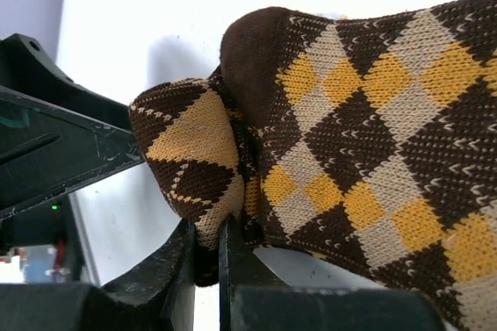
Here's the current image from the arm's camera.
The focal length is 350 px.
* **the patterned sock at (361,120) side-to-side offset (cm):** 4.4 right
